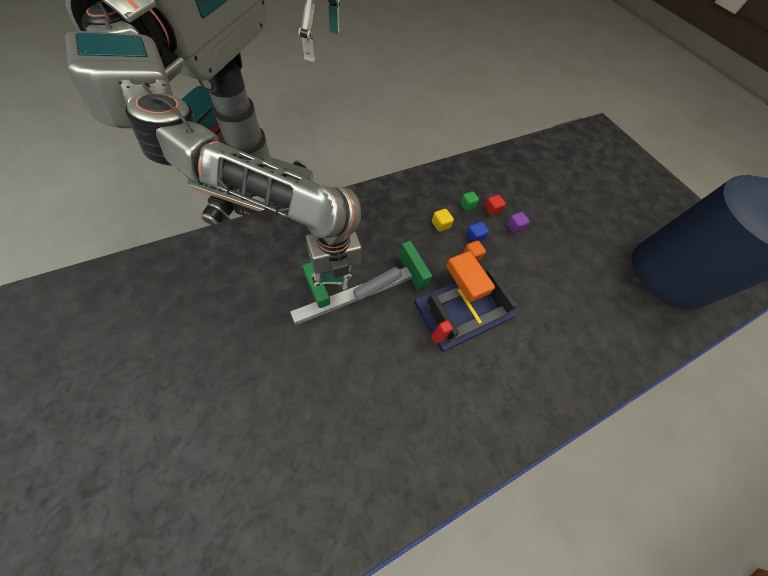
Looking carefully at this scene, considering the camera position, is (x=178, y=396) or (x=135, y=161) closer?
(x=178, y=396)

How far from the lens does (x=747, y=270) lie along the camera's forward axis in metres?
0.78

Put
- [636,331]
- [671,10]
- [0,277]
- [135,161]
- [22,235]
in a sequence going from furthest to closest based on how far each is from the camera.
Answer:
[671,10], [135,161], [22,235], [0,277], [636,331]

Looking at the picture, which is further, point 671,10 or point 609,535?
point 671,10

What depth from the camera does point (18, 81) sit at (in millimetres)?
2383

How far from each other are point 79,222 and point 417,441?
7.667ft

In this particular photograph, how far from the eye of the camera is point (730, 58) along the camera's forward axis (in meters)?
3.34

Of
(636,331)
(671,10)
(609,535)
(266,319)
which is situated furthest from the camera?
(671,10)

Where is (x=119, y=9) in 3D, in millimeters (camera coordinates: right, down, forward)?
(-525, -553, 626)

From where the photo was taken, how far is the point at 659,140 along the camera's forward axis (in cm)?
277.9

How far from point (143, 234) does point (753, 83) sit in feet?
18.80

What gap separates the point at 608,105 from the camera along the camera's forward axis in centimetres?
295.8

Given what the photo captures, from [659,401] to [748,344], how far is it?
0.80 m

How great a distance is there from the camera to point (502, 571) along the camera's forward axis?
1309 mm

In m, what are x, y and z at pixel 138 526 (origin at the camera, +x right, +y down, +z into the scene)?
(-0.480, 0.466, 0.616)

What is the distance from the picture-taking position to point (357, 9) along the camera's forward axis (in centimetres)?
335.7

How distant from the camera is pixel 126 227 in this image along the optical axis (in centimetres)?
189.2

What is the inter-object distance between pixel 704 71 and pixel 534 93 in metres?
2.21

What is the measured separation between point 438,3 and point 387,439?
463.5 centimetres

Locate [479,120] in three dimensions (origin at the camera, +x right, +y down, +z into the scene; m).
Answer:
(0.811, -1.423, 2.676)

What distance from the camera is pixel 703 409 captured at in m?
1.70

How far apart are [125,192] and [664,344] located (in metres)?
2.80

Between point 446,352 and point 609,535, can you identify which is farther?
point 609,535
